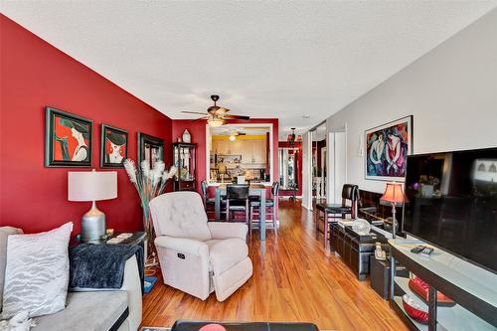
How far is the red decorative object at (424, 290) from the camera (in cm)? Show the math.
Opposite edges: (411, 276), (453, 304)
Physical span parallel to the image plane ≈ 38.1 cm
Span in the image = √((453 − 411)² + (304 − 276)²) = 50 px
Focal length ≈ 230 px
Depth = focal length × physical span / span in the image = 230 × 38.1 / 50 = 175.3 cm
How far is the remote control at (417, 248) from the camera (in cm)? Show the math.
Opposite edges: (410, 251), (425, 246)
Physical span parallel to the image plane ≈ 12.8 cm
Span in the image = √((425 − 410)² + (251 − 246)²) = 16 px
Depth = focal length × physical span / span in the image = 230 × 12.8 / 16 = 184.0 cm
